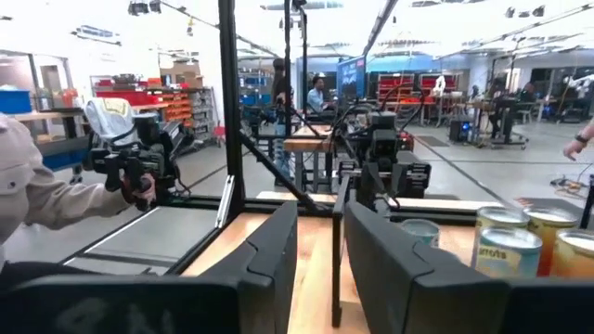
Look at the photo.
How far to the left or right of where the gripper is pointing is the can located at (508, 250)? In cm, please. Tell me briefly.
25.3cm to the right, approximately.
How much do I need to move up or down, in my own frame, to center the gripper on the can located at (508, 250)? In cm, please. Tell me briefly.
Around 17.0cm down, I think.
By how much should the gripper move forward to bring its tips level with the can located at (508, 250)? In cm, please. Tell me briefly.
Still 21.2cm.
